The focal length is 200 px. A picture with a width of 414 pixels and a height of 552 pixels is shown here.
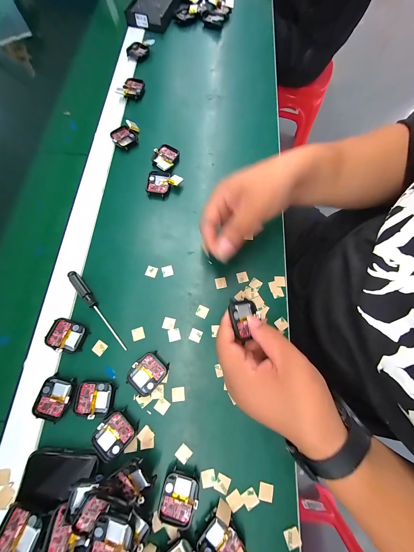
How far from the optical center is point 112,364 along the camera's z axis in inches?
9.83

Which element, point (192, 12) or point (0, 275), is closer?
point (192, 12)

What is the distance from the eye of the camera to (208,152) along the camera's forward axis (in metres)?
0.355

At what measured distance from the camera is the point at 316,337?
28.8cm

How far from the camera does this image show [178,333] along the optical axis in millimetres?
265

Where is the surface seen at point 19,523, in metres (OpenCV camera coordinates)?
(-0.182, 0.240, 0.190)

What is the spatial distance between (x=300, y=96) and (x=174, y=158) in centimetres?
97.6

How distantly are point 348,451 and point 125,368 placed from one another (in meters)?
0.240

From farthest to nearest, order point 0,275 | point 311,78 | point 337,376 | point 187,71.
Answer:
point 311,78 > point 0,275 > point 187,71 > point 337,376

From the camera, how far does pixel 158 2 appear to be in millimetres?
462

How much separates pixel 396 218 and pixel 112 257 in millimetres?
355

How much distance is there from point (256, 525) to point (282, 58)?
51.07 inches

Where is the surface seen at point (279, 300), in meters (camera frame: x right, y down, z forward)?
(0.103, 0.035, 0.281)

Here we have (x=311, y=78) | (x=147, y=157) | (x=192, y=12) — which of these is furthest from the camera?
(x=311, y=78)

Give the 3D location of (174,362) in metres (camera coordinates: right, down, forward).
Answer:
(-0.043, 0.112, 0.255)

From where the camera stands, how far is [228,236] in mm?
215

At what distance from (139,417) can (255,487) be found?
15.4 centimetres

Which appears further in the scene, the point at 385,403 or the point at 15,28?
the point at 15,28

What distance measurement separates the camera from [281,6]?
26.10 inches

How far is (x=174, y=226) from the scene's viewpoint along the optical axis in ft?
1.019

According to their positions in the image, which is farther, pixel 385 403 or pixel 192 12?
pixel 192 12

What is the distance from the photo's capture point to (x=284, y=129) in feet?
4.302

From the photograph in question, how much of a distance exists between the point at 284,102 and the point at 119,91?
91.5 cm
